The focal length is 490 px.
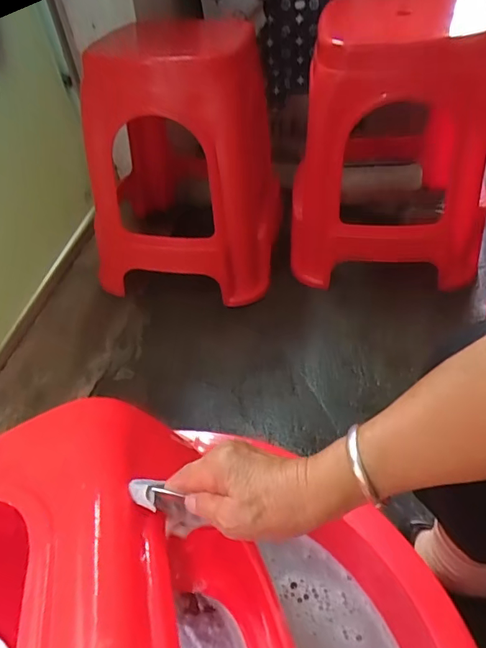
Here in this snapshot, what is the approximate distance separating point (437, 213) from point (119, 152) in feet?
2.630

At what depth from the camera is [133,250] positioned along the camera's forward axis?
98.3cm

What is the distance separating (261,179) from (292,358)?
36.1 cm

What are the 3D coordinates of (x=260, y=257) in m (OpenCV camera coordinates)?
(0.037, -0.139, 1.025)

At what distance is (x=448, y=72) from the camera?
0.764 meters

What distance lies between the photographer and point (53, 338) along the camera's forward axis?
1.032m

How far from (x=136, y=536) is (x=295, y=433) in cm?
50.5

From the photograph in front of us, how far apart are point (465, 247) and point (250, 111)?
49.7 cm

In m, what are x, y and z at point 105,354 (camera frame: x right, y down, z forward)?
(-0.277, 0.061, 0.987)

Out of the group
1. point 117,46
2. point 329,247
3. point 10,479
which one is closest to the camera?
point 10,479

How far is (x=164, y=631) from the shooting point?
0.327m

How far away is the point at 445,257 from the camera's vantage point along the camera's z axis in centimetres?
97.8

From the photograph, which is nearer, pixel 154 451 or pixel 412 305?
pixel 154 451

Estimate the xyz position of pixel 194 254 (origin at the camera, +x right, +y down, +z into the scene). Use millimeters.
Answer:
(-96, -138, 964)

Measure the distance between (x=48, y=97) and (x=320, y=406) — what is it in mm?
863

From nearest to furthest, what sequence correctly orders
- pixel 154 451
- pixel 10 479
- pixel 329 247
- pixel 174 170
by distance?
pixel 10 479
pixel 154 451
pixel 329 247
pixel 174 170

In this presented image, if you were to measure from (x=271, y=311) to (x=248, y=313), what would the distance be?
52 millimetres

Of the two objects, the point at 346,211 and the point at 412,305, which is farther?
the point at 346,211

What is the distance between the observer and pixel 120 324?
1.028 metres

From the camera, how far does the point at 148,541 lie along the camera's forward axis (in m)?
0.375

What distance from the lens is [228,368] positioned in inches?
36.69

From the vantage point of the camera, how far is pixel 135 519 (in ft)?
1.252

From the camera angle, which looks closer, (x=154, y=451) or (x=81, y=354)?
(x=154, y=451)
